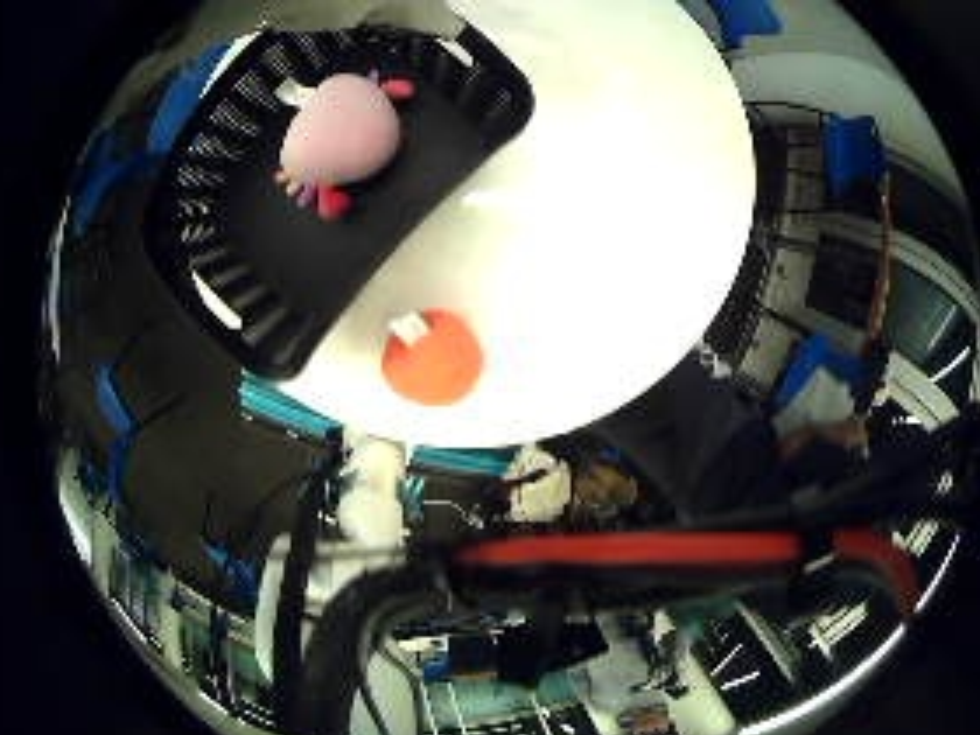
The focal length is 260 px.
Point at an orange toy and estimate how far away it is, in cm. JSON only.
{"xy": [432, 358], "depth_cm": 26.6}
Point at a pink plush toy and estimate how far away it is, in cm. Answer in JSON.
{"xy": [344, 148], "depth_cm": 16.1}
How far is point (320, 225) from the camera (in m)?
0.245
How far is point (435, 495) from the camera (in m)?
1.514
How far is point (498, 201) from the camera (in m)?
0.300
